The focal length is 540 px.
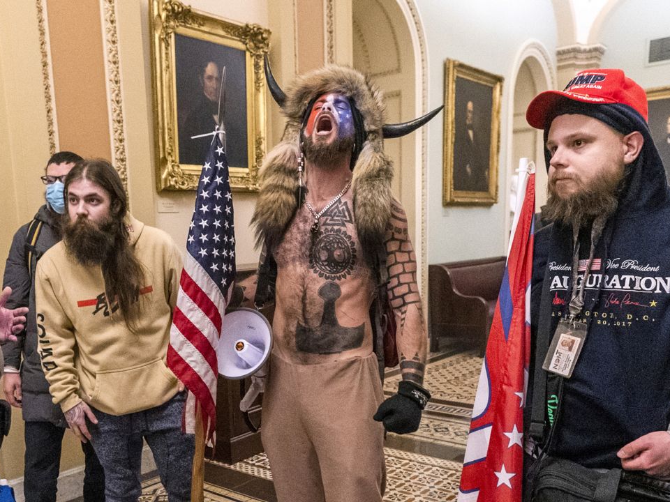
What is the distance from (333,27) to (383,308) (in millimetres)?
3910

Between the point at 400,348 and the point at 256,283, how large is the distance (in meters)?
0.64

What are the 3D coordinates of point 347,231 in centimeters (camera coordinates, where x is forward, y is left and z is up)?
(202, -5, 7)

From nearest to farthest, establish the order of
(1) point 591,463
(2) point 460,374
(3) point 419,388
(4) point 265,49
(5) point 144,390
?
(1) point 591,463, (3) point 419,388, (5) point 144,390, (4) point 265,49, (2) point 460,374

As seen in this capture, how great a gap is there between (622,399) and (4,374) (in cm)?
269

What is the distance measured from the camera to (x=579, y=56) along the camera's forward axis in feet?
33.2

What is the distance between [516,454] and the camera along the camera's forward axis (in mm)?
1612

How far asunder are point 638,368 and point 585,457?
0.30 m

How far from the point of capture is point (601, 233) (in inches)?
62.3

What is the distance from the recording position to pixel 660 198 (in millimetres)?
1528

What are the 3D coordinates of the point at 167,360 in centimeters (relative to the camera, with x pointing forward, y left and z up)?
(211, 66, -43)

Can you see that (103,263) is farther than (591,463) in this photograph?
Yes

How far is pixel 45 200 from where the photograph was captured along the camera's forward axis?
3207 millimetres

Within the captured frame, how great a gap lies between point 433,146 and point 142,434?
5.97 meters

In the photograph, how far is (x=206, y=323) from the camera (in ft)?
6.96

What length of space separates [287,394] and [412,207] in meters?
5.57

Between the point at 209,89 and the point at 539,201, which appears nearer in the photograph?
the point at 209,89

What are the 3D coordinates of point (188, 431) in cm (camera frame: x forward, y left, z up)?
(215, 59, -73)

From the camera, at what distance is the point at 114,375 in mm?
2303

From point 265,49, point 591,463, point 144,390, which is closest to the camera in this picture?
point 591,463

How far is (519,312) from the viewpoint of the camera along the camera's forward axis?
170 cm

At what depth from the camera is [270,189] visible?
2109 millimetres
